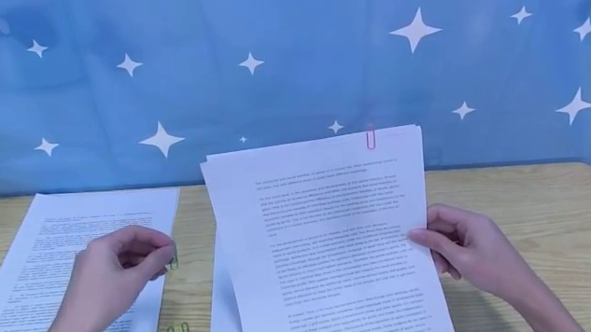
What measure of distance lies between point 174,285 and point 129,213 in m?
0.163

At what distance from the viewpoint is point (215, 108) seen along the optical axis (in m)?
0.615

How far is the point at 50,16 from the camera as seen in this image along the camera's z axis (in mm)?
513

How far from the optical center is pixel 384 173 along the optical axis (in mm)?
442

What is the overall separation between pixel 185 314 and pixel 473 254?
32.1cm

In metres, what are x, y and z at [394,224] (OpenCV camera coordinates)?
(0.102, 0.066, 0.465)

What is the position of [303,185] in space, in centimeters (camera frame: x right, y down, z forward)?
(0.8, 2.1, 43.9)

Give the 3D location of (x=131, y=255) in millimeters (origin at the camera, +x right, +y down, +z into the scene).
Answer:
(-165, 99, 443)

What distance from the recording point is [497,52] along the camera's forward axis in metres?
0.589

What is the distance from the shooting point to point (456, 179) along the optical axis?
2.290 ft

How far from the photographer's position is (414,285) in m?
0.473

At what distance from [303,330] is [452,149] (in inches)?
15.44

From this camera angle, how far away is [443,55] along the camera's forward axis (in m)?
0.591

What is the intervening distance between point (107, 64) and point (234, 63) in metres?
0.166

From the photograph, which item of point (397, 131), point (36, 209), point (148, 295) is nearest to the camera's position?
point (397, 131)

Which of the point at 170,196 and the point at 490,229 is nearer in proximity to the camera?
the point at 490,229

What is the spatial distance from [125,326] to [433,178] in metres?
0.489

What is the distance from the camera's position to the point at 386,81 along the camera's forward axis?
0.607 metres

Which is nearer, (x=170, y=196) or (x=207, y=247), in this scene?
(x=207, y=247)

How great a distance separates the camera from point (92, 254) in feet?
1.265

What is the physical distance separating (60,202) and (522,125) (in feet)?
2.313

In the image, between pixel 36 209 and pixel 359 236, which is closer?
pixel 359 236

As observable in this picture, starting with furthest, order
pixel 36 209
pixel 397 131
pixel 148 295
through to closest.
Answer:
pixel 36 209, pixel 148 295, pixel 397 131
